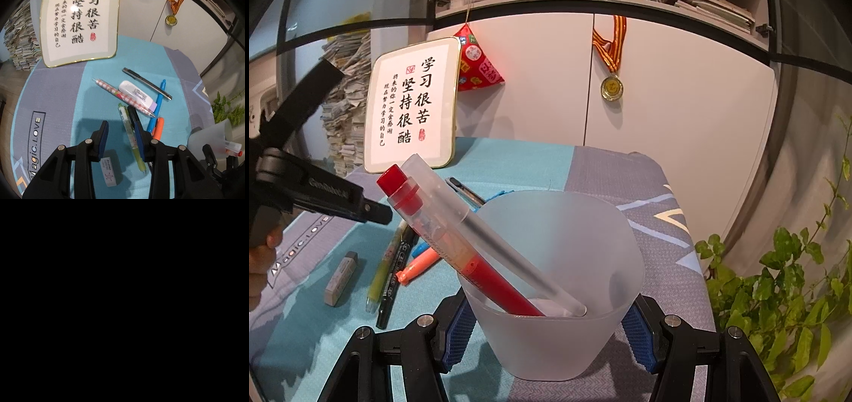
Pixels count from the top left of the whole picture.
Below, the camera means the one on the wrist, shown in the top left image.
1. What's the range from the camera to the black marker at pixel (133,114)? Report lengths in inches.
~6.1 inches
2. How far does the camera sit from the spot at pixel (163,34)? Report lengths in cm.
~39.6 centimeters
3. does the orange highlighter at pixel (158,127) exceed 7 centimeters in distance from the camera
yes
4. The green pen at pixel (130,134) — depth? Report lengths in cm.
~14.1 centimeters
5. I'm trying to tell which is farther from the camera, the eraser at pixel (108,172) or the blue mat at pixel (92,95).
the blue mat
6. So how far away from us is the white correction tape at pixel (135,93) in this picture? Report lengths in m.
~0.164 meters
